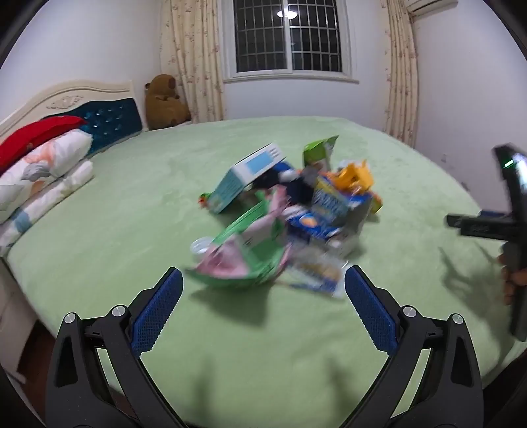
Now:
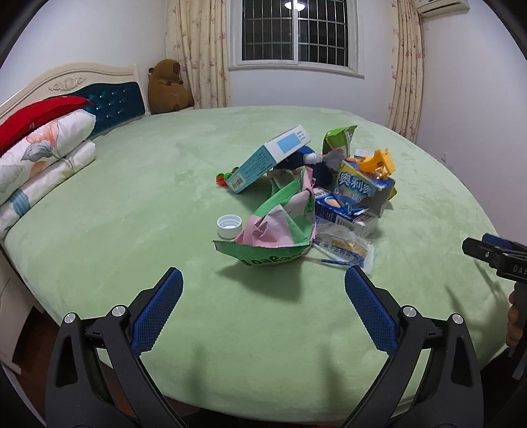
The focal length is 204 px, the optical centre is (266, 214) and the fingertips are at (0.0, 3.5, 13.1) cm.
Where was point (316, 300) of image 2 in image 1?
[281, 325]
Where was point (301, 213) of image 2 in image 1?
[267, 238]
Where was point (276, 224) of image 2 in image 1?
[231, 253]
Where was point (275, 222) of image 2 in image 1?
[230, 251]
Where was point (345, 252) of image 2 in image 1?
[317, 276]
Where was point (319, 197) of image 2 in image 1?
[294, 216]
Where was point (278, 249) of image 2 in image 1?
[232, 279]
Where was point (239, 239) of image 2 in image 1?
[200, 267]
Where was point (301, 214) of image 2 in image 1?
[268, 238]
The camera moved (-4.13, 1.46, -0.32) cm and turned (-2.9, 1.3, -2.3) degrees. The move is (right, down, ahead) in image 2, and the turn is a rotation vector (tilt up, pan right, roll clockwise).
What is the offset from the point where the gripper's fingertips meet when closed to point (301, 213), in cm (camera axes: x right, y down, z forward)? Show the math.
Match in image 1: (267, 238)
Lens distortion: small
Without the rotation = (267, 238) rotated by (2.9, -1.3, 2.3) degrees = (262, 228)
Parallax in x = 262 - 301 = -39 px
Pixels from centre = 262 - 266 = -4 px
Depth = (focal length * move right - pixels from centre * move ahead) / parallax = (204 * (-4.13) - (-4) * (-0.32)) / (-39) = (-842.52 - 1.28) / (-39) = -843.8 / (-39) = 21.6 cm
Right of the camera = (x - centre x) * depth / focal length = (301 - 266) * 21.6 / 204 = 3.7 cm
Down from the camera = (y - centre y) * depth / focal length = (213 - 214) * 21.6 / 204 = -0.1 cm
From the fingertips = (right, down, depth) - fingertips = (3.7, -0.1, 21.6) - (0.0, 3.5, 13.1) = (3.7, -3.6, 8.5) cm
Between the fingers? no
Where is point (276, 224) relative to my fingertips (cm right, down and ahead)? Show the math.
Match in image 1: (231, 253)
Lens distortion: small
Without the rotation = (231, 253) rotated by (2.9, -1.3, 2.3) degrees = (225, 241)
Parallax in x = 225 - 276 = -51 px
Pixels from centre = 225 - 266 = -41 px
Depth = (focal length * move right - pixels from centre * move ahead) / parallax = (204 * (-4.13) - (-41) * (-0.32)) / (-51) = (-842.52 - 13.12) / (-51) = -855.64 / (-51) = 16.8 cm
Right of the camera = (x - centre x) * depth / focal length = (276 - 266) * 16.8 / 204 = 0.8 cm
Down from the camera = (y - centre y) * depth / focal length = (224 - 214) * 16.8 / 204 = 0.8 cm
From the fingertips = (right, down, depth) - fingertips = (0.8, 0.8, 16.8) - (0.0, 3.5, 13.1) = (0.8, -2.7, 3.7) cm
Between the fingers? no
